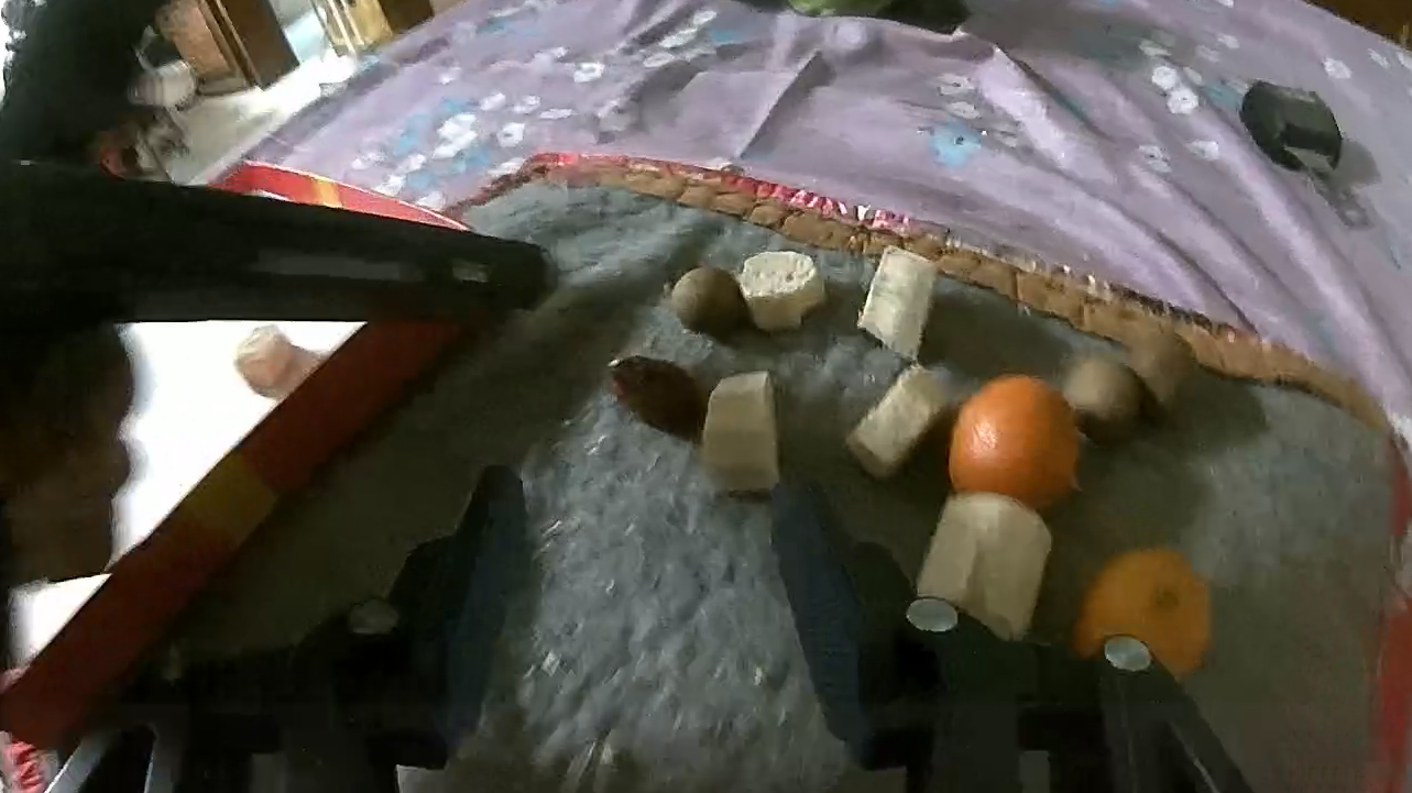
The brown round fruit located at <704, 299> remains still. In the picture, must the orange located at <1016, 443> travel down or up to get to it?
Up.
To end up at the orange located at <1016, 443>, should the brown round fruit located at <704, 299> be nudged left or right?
Right.
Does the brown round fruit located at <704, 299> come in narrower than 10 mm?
No.
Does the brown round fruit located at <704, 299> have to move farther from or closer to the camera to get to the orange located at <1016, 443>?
Closer.
